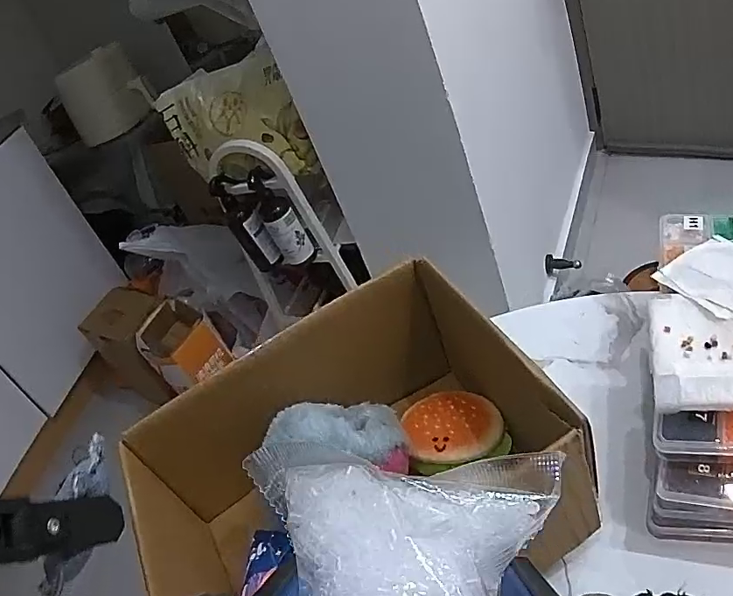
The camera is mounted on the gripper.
range to the spot at pixel <546, 208> (metres) = 1.3
the spot at pixel <678, 582> distance to camera (metres) = 0.3
farther one between the spot at pixel <585, 147> and the spot at pixel <186, 593> = spot at pixel <585, 147>
